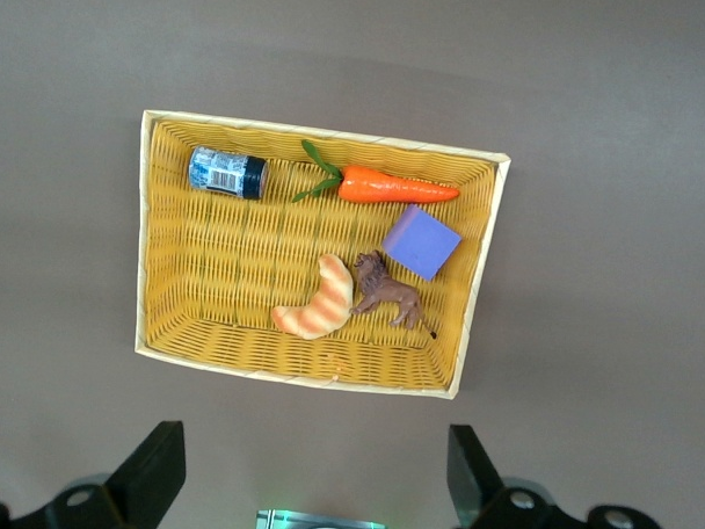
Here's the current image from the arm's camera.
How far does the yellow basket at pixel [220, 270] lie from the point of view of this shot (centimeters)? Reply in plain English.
The yellow basket at pixel [220, 270] is at a depth of 56.2cm.

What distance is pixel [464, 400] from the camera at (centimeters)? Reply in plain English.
Pixel [464, 400] has a depth from the camera of 60.6cm.

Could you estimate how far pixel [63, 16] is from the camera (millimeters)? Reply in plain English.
In camera coordinates, pixel [63, 16] has a depth of 502mm.

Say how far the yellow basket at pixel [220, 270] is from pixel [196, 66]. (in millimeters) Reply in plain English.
A string stretched from the yellow basket at pixel [220, 270] to pixel [196, 66] would measure 240mm.

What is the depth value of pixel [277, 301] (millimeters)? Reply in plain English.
In this image, the depth of pixel [277, 301] is roughly 571mm.

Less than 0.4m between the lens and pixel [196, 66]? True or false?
false

